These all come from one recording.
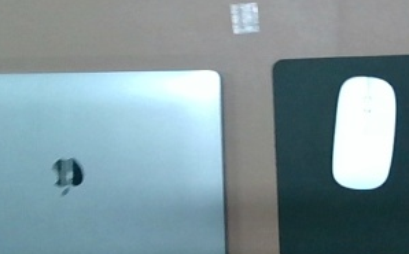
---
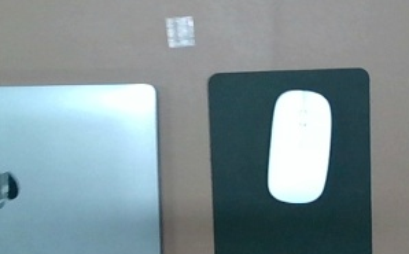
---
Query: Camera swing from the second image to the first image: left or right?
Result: Left.
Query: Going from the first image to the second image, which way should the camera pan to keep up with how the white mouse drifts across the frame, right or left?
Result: Left.
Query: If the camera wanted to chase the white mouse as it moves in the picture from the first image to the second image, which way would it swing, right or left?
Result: Left.
